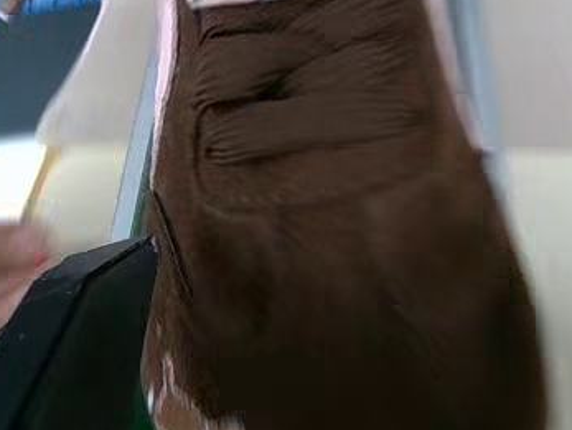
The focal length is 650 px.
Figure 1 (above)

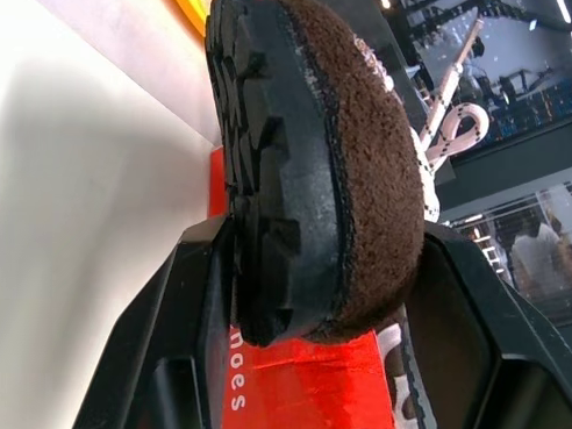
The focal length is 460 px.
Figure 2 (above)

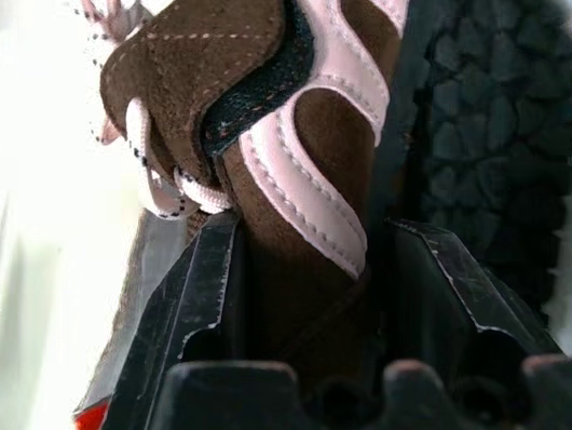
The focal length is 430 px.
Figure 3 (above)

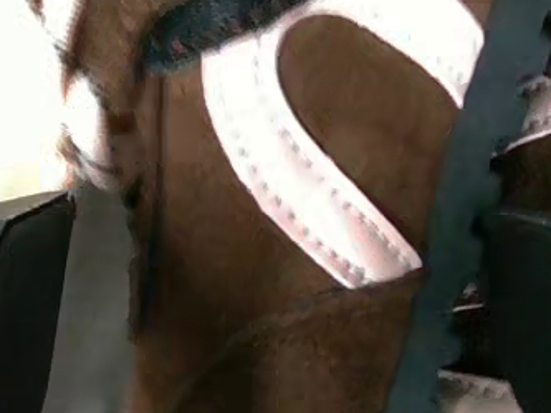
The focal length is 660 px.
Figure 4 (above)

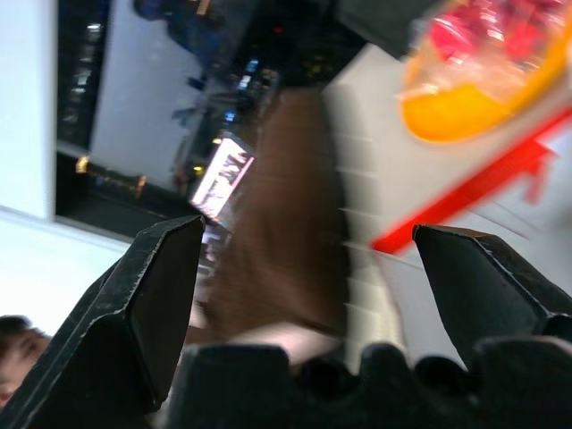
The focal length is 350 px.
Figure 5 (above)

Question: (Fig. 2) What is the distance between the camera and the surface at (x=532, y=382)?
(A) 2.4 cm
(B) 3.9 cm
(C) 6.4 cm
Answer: C

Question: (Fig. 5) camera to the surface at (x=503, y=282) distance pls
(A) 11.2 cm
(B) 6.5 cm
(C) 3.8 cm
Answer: B

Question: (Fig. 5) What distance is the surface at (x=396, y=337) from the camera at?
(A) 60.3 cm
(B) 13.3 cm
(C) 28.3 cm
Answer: C

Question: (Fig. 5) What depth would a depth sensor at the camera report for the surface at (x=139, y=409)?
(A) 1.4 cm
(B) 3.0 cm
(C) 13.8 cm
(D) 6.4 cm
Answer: D

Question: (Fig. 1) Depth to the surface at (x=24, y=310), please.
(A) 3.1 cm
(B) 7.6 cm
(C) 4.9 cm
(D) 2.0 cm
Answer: B

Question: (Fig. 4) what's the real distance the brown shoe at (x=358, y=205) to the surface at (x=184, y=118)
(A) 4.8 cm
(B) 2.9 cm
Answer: B

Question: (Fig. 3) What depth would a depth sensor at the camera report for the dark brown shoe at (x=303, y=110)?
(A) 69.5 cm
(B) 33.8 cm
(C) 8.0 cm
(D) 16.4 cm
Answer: C

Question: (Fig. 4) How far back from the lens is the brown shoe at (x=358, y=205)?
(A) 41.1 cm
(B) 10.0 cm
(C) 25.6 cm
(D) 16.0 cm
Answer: B

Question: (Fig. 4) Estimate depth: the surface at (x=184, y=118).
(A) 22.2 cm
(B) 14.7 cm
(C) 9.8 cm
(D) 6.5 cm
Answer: C

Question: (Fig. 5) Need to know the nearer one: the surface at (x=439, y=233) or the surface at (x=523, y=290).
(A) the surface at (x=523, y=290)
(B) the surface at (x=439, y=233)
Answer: A

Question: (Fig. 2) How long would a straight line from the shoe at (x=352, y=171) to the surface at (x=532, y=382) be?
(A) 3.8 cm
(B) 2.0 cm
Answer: A

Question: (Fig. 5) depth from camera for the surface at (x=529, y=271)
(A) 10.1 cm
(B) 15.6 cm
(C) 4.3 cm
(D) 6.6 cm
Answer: D

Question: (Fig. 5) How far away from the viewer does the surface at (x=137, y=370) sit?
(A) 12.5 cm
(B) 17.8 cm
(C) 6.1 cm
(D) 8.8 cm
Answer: C

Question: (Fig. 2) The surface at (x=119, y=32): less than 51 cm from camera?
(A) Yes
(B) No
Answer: A

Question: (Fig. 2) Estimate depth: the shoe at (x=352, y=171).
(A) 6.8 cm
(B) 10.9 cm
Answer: A

